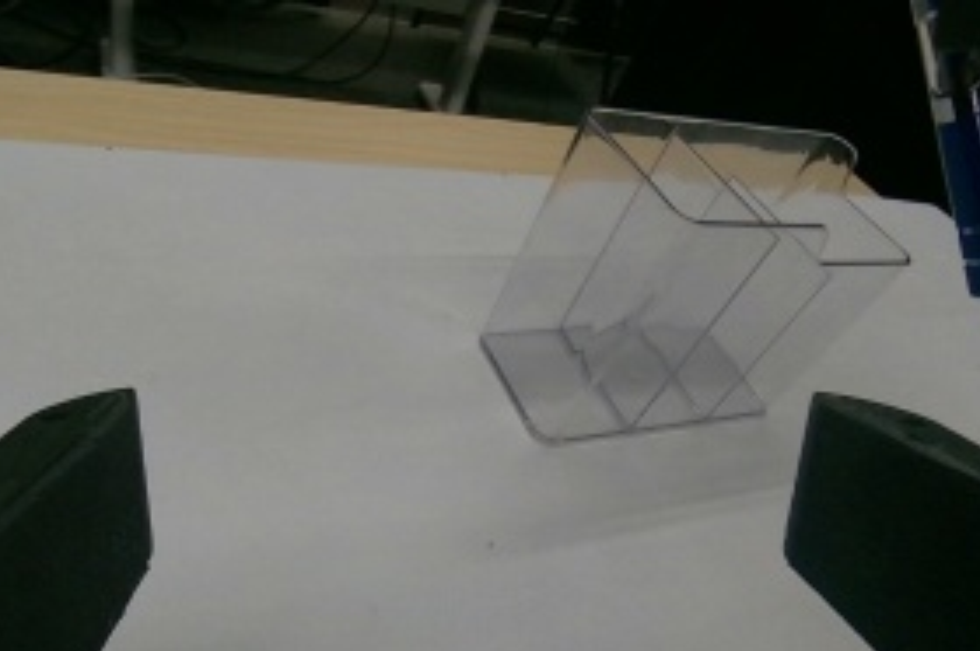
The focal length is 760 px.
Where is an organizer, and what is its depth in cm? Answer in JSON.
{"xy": [705, 257], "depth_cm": 22.6}
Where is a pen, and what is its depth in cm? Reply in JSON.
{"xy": [967, 124], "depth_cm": 16.9}
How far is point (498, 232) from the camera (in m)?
0.37
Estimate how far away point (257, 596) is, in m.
0.21
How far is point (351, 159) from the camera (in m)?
0.41
